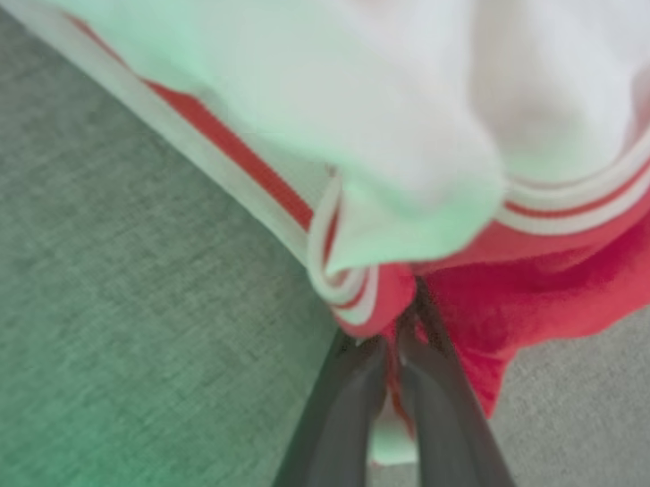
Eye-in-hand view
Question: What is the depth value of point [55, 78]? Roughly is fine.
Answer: The depth is 7 centimetres.

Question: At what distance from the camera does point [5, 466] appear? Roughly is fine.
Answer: It's about 8 centimetres away.

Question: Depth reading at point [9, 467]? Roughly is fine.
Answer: I'd estimate 8 centimetres.

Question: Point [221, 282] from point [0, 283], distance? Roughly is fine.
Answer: Somewhere around 3 centimetres.

